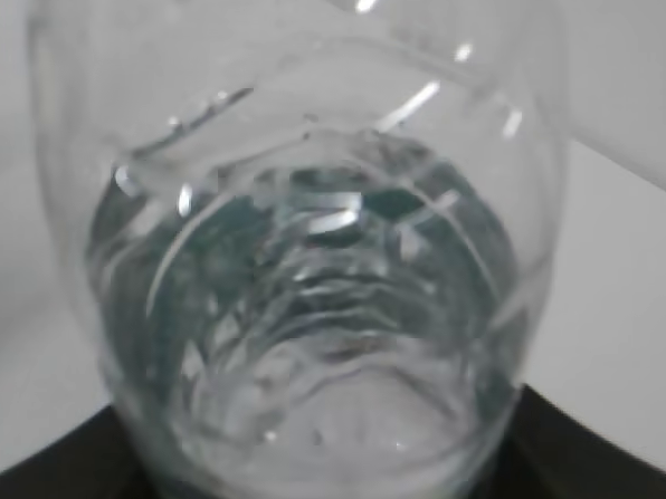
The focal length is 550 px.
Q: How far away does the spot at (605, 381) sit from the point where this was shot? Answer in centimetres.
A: ~34.6 centimetres.
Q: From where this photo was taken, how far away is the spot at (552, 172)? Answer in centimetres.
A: ~44.8 centimetres.
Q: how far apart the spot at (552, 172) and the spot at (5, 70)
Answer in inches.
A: ~15.9 inches.
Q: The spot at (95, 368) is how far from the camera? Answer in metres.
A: ~0.256 metres.
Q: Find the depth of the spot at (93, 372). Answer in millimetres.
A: ~254 millimetres.
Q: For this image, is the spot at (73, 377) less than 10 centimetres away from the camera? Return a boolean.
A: False
